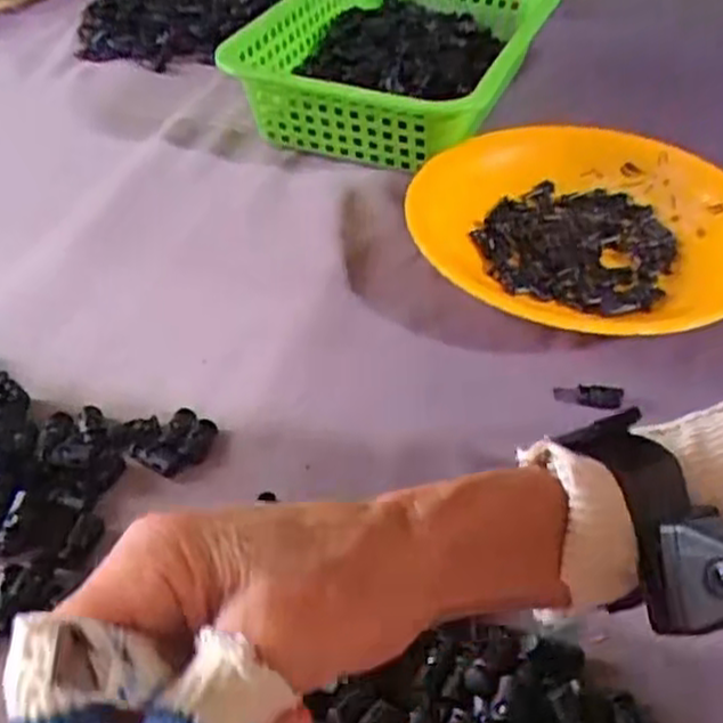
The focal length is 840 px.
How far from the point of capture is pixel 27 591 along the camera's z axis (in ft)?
1.290

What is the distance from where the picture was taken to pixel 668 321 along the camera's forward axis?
502 millimetres

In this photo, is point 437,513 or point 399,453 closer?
point 437,513

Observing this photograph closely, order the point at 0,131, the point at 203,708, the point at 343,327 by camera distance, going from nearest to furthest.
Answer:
the point at 203,708
the point at 343,327
the point at 0,131

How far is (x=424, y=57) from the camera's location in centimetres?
71.9

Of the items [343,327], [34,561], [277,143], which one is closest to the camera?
[34,561]

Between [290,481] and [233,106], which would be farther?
[233,106]

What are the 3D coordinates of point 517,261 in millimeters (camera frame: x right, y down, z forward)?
(109, -70, 584)

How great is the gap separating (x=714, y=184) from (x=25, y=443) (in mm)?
499

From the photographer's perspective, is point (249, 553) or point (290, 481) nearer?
point (249, 553)

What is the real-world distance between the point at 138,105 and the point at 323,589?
0.659 meters

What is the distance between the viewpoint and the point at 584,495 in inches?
10.47

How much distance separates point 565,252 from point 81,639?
474 mm

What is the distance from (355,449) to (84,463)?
0.143m

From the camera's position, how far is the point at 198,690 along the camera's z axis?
0.612 ft

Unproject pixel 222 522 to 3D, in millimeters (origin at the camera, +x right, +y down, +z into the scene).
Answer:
(-36, 42, 217)

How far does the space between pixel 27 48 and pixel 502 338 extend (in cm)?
58.4

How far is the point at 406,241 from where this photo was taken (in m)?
0.601

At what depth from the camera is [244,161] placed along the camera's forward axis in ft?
2.252

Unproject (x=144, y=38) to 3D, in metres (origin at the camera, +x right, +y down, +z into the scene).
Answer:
(-0.224, -0.334, 0.877)

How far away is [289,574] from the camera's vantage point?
0.208 meters

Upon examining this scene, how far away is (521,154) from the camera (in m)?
0.660

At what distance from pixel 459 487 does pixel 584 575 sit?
59 mm
